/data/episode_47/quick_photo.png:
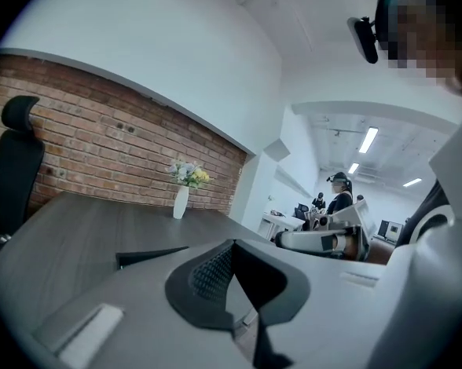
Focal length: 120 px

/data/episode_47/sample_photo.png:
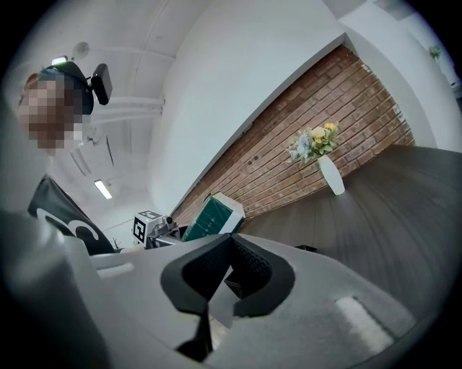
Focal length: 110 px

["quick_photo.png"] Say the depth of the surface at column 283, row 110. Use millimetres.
1011 millimeters.
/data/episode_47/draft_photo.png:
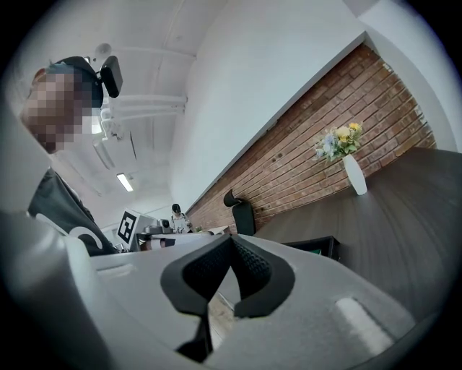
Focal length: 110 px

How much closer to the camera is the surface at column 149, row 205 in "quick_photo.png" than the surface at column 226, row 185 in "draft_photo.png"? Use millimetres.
740 millimeters.
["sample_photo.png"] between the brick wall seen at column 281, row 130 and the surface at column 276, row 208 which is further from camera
The surface at column 276, row 208.
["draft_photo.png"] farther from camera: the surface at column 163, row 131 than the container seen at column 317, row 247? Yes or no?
Yes.
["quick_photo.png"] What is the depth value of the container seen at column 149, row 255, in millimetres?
221 millimeters.
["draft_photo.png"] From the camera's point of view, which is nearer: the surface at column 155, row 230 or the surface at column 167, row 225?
The surface at column 155, row 230.
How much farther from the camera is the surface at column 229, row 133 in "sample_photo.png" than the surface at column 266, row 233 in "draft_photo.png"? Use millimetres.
100 millimeters.
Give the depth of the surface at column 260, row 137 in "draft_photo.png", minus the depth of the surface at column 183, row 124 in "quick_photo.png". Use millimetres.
133 millimeters.
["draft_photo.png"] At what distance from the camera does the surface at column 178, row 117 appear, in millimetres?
1757 millimeters.
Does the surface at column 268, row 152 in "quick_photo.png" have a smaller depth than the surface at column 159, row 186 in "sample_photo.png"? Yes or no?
Yes.
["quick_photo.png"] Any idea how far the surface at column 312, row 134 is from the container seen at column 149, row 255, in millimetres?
3615 millimeters.
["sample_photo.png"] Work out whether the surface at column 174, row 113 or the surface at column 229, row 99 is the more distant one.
The surface at column 174, row 113.
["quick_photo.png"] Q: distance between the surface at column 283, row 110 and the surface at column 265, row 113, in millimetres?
190 millimeters.
